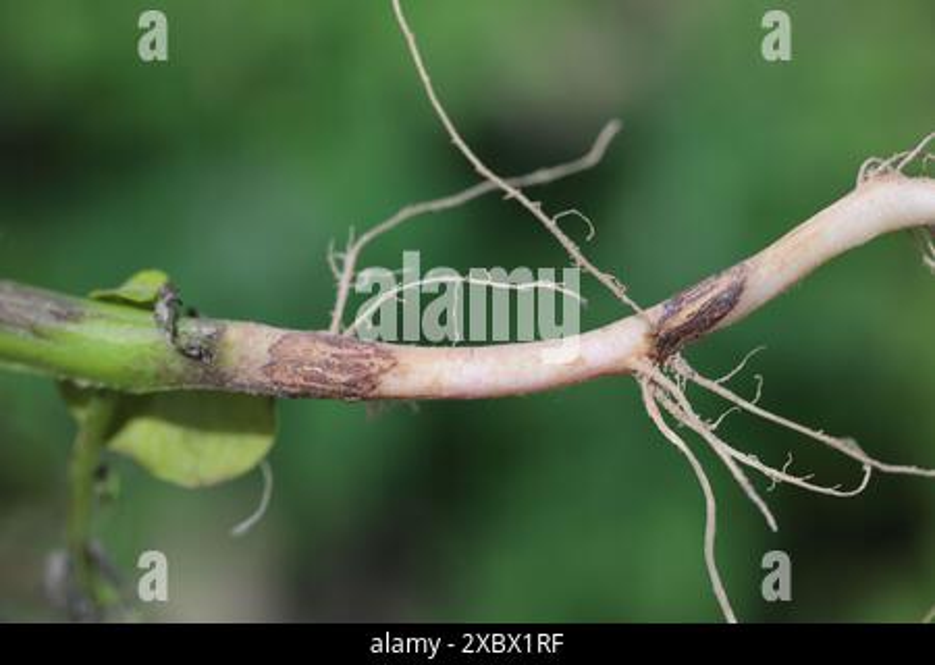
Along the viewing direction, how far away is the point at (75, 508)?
approximately 9.2 inches
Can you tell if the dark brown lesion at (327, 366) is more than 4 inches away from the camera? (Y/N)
Y
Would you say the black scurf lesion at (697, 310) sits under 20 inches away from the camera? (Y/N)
Y
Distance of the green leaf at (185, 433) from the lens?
approximately 8.9 inches
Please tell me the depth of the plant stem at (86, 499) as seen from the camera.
approximately 9.2 inches
